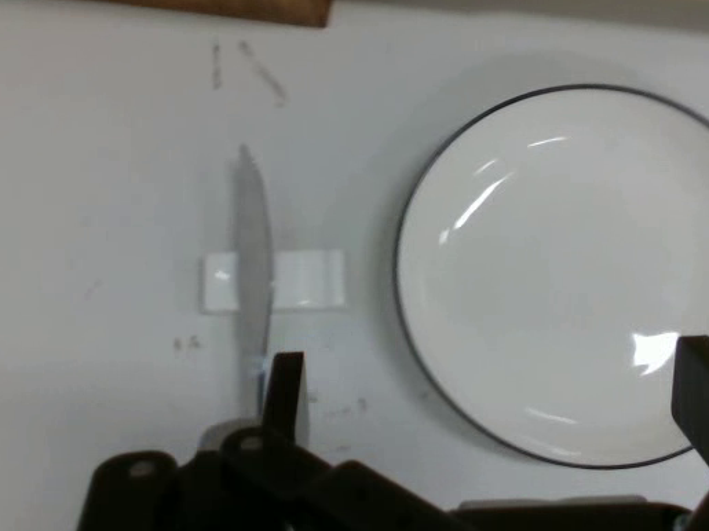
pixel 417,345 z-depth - 0.391 m.
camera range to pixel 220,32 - 0.466 m.
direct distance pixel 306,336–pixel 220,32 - 0.178 m.
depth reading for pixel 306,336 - 0.430 m.
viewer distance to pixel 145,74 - 0.465 m.
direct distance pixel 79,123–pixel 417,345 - 0.228 m.
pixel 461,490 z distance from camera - 0.410 m.
